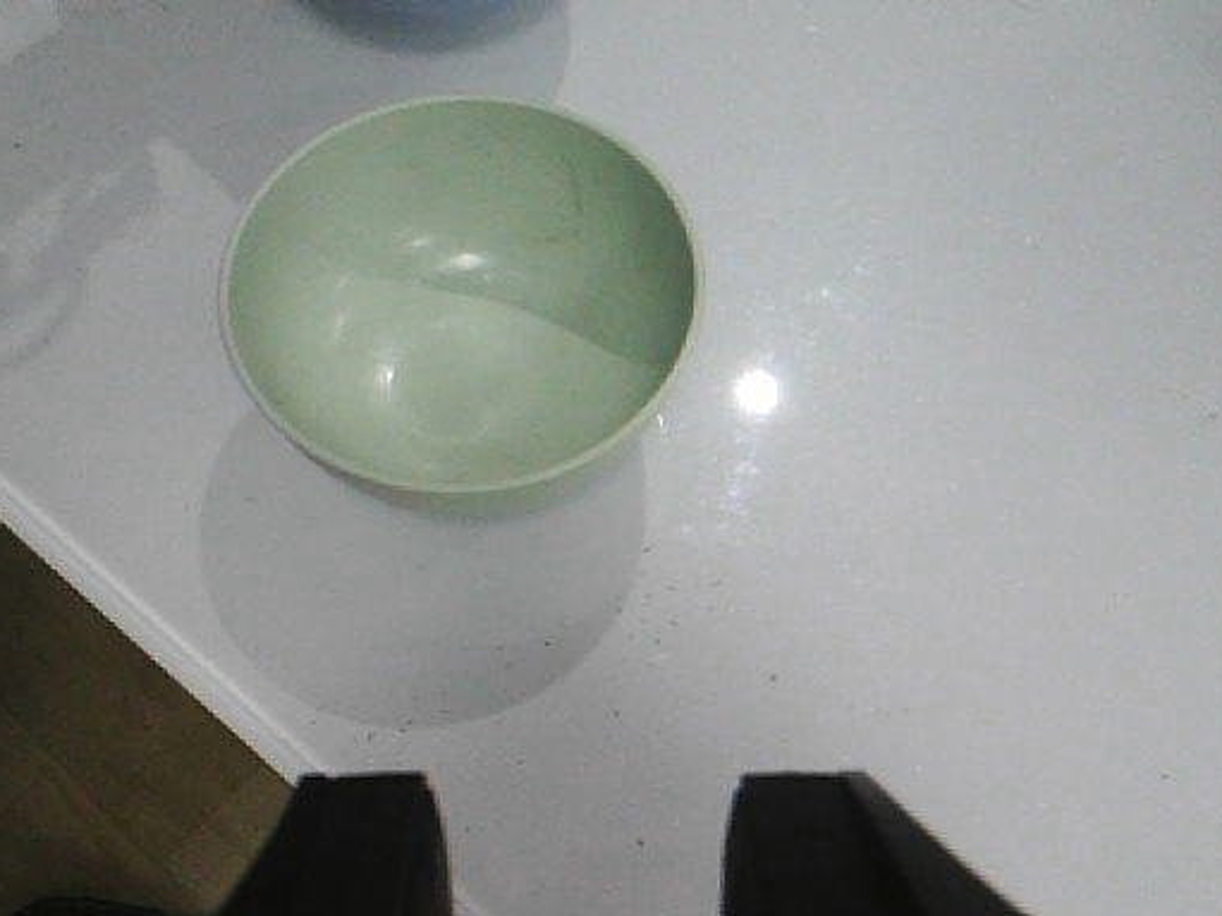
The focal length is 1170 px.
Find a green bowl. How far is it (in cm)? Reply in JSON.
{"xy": [460, 281], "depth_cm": 37.9}
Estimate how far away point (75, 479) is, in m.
0.37
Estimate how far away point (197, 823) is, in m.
1.11
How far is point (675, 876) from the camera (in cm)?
32.2
